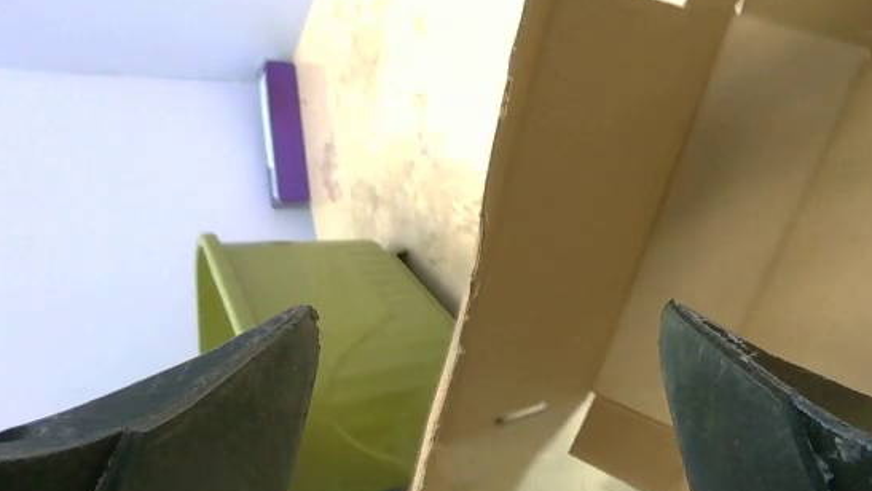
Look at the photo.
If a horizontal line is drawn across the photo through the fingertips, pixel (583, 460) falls below it.
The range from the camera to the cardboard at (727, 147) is 247 mm.
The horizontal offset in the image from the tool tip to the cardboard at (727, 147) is 95 mm to the right.
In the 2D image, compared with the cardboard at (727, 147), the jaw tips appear lower.
